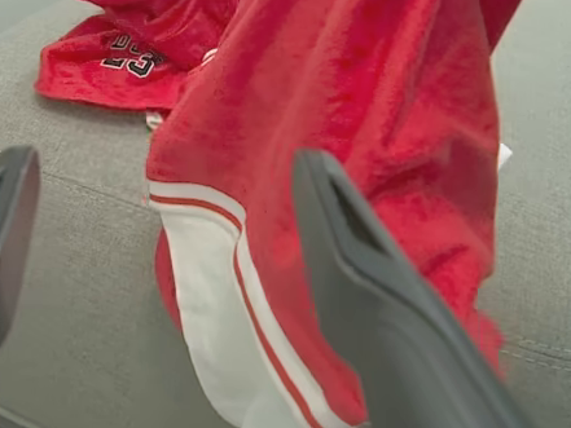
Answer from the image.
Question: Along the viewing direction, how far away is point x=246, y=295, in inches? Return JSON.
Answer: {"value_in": 9.1}

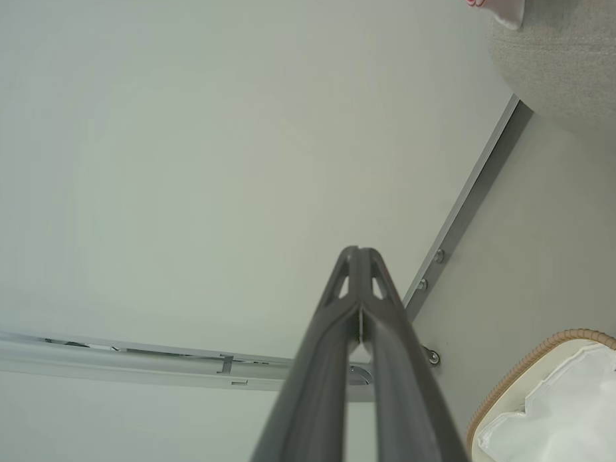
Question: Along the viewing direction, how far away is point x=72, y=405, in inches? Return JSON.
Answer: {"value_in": 27.2}

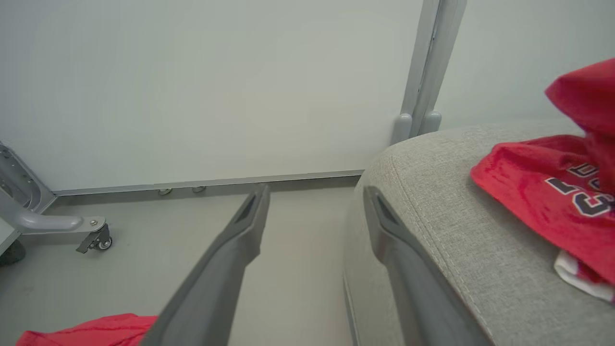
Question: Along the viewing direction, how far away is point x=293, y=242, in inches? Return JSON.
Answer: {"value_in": 22.2}

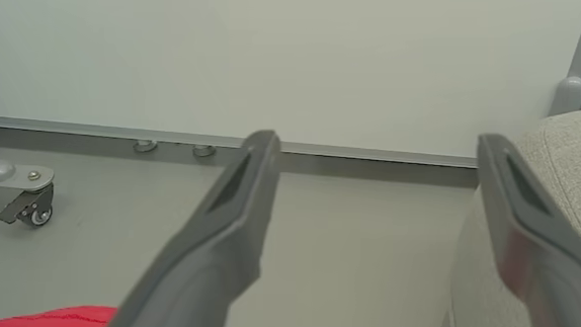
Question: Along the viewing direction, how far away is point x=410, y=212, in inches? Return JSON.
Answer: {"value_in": 30.8}

